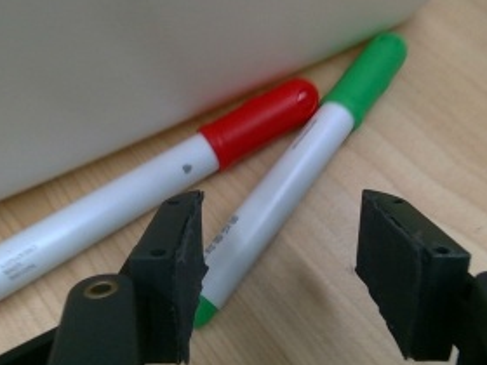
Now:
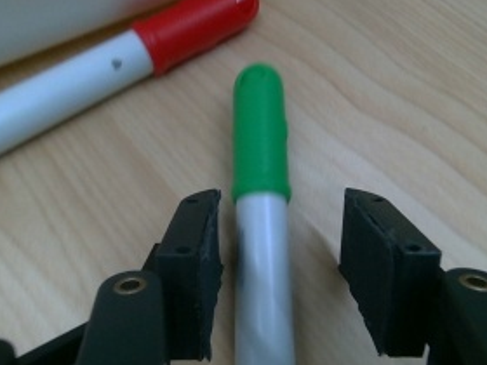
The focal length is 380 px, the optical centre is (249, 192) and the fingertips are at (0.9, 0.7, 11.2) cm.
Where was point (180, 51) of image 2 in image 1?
[243, 149]
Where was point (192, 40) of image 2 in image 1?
[255, 140]
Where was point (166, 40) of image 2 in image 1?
[231, 141]
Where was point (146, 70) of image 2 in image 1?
[212, 169]
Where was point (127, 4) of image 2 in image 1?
[200, 105]
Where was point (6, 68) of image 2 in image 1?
[84, 168]
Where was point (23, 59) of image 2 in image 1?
[100, 159]
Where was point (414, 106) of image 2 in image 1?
[470, 203]
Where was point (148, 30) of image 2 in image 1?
[215, 134]
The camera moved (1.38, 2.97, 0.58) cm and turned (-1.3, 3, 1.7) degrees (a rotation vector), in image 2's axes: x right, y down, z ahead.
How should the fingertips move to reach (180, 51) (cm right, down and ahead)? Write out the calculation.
Same point in image 1: (243, 149)
Lens distortion: small
Corrected for the turn = (243, 149) rotated by (1.3, -3, -1.7) degrees = (222, 141)
Shift in y = 141 - 51 = 90 px
Pixels from centre = 141 - 192 = -51 px
Depth = (focal length · move down - pixels from centre · move ahead) / shift = (380 · 2.97 - (-51) · 0.58) / 90 = (1128.6 - (-29.58)) / 90 = 1158.18 / 90 = 12.9 cm
Right of the camera = (x - centre x) · depth / focal length = (180 - 249) · 12.9 / 380 = -2.3 cm
Down from the camera = (y - centre y) · depth / focal length = (51 - 192) · 12.9 / 380 = -4.8 cm
Offset = (right, down, depth) - fingertips = (-2.3, -4.8, 12.9) - (0.9, 0.7, 11.2) = (-3.2, -5.5, 1.7) cm
Between the fingers? no
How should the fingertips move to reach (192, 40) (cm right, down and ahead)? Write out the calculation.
Same point in image 1: (255, 140)
Lens distortion: small
Corrected for the turn = (255, 140) rotated by (1.3, -3, -1.7) degrees = (233, 131)
Shift in y = 131 - 40 = 91 px
Pixels from centre = 131 - 192 = -61 px
Depth = (focal length · move down - pixels from centre · move ahead) / shift = (380 · 2.97 - (-61) · 0.58) / 91 = (1128.6 - (-35.38)) / 91 = 1163.98 / 91 = 12.8 cm
Right of the camera = (x - centre x) · depth / focal length = (192 - 249) · 12.8 / 380 = -1.9 cm
Down from the camera = (y - centre y) · depth / focal length = (40 - 192) · 12.8 / 380 = -5.1 cm
Offset = (right, down, depth) - fingertips = (-1.9, -5.1, 12.8) - (0.9, 0.7, 11.2) = (-2.8, -5.8, 1.6) cm
Between the fingers? no
